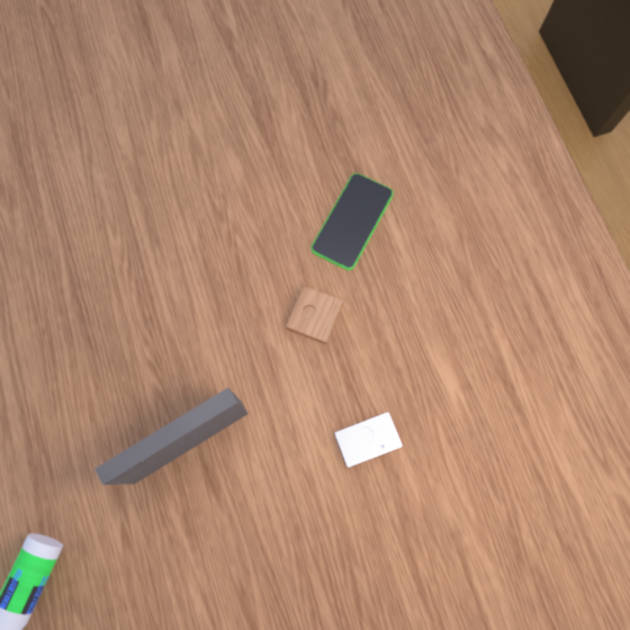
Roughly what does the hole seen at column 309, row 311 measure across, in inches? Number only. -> 0.8
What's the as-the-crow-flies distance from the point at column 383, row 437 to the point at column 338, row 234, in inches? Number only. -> 11.7
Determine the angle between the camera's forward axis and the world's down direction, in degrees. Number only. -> 16
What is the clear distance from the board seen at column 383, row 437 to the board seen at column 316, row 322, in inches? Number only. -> 4.7
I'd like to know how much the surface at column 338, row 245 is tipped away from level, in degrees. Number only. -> 0
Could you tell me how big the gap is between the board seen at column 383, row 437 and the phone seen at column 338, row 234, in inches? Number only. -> 8.3
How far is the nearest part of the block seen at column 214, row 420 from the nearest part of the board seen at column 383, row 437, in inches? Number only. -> 4.7
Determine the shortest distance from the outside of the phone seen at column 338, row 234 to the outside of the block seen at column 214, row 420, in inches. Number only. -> 9.3
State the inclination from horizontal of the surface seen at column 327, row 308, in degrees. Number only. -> 0
